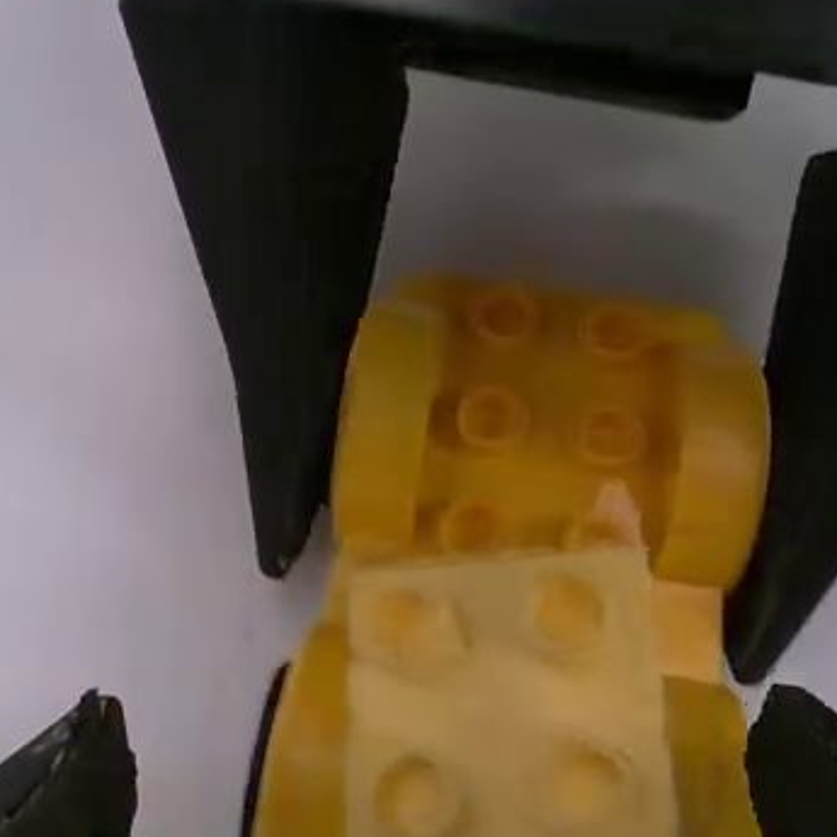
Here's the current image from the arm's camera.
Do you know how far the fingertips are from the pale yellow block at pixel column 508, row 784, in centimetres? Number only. 0.9
